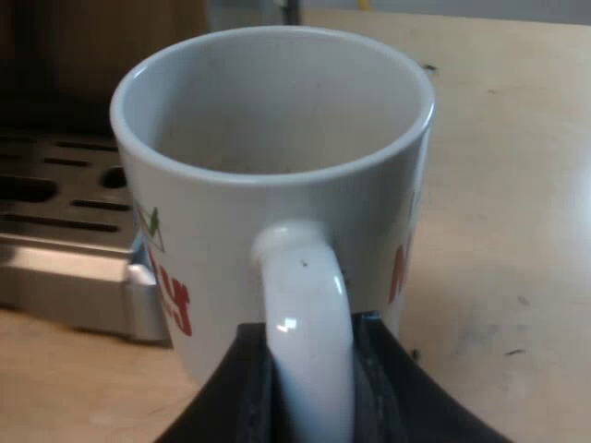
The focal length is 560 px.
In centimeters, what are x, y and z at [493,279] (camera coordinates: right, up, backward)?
(11.4, -2.9, -34.2)

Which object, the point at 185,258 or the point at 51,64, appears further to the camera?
the point at 51,64

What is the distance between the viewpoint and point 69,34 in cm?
32.1

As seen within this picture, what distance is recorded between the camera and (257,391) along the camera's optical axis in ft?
0.279

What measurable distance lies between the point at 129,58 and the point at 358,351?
282 millimetres

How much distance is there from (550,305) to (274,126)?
0.726 feet

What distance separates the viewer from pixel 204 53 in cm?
16.7

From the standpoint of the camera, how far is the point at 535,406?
285 millimetres

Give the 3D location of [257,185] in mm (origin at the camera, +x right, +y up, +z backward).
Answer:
(-10, 10, -118)

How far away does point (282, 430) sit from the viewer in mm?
99

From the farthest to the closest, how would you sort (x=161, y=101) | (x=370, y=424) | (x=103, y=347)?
(x=103, y=347) > (x=161, y=101) > (x=370, y=424)

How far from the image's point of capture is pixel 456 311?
0.326 meters

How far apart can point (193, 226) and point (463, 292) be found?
243 millimetres

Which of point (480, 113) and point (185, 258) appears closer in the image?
point (185, 258)

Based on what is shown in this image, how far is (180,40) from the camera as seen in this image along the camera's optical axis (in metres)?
0.314

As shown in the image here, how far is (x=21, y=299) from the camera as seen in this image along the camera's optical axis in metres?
0.299

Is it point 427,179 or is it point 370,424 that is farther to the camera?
point 427,179

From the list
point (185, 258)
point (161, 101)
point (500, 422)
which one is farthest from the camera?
point (500, 422)

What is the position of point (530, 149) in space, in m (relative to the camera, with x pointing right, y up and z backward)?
(0.171, 0.063, -0.429)

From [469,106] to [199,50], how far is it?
1.150ft

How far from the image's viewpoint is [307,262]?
0.371 feet

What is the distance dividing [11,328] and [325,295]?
0.279 metres

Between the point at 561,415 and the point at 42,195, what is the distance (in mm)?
300
